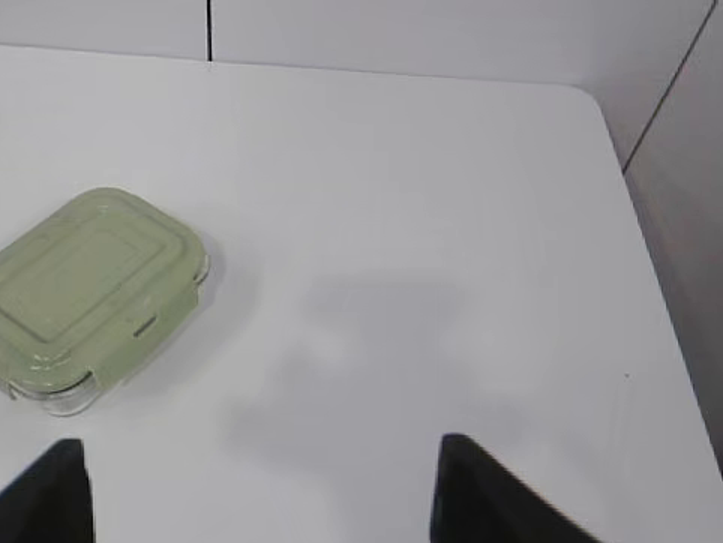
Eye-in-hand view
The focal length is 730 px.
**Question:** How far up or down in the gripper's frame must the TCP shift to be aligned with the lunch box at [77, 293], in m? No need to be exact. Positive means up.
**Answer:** -0.08

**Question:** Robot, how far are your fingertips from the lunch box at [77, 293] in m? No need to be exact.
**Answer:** 0.32

